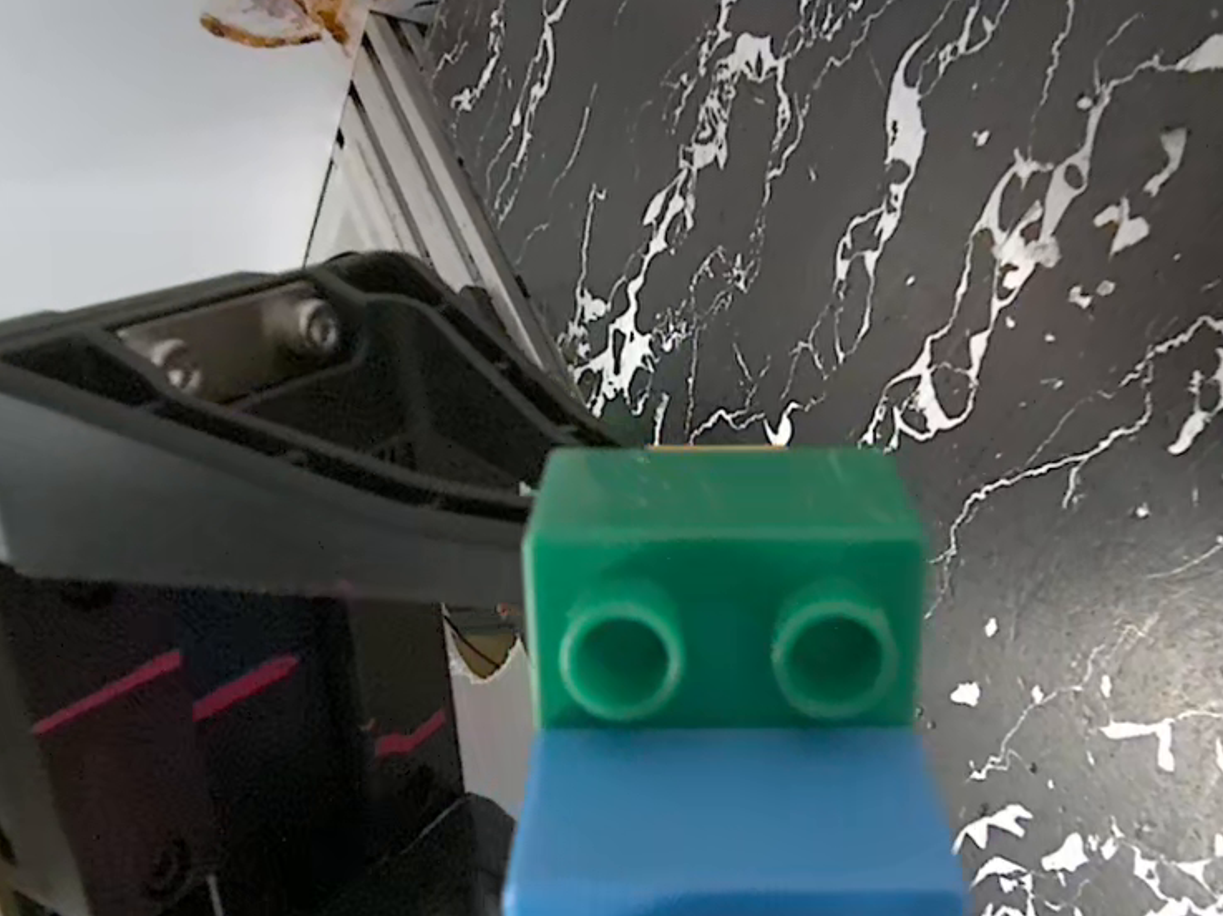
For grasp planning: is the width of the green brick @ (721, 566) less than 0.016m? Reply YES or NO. NO.
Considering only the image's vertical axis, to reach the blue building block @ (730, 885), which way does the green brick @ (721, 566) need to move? down
